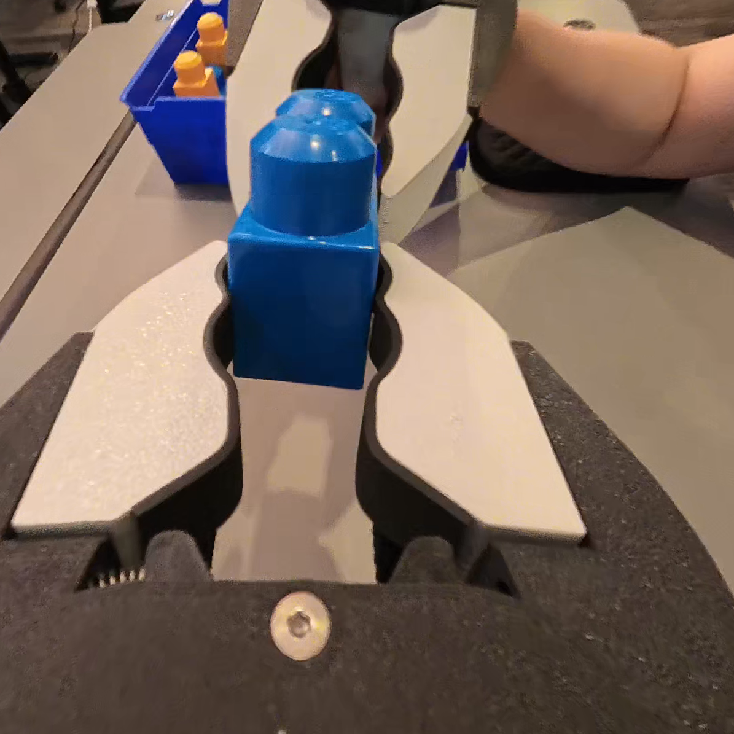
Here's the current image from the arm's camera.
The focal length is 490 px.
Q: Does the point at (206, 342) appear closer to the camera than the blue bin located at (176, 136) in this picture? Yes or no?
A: yes
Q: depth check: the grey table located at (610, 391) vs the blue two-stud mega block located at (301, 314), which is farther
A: the grey table
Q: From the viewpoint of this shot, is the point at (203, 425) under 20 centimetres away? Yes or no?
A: yes
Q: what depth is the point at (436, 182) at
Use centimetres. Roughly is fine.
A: 15 centimetres
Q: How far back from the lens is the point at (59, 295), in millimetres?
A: 390 millimetres
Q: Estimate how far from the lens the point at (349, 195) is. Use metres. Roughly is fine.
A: 0.09 metres
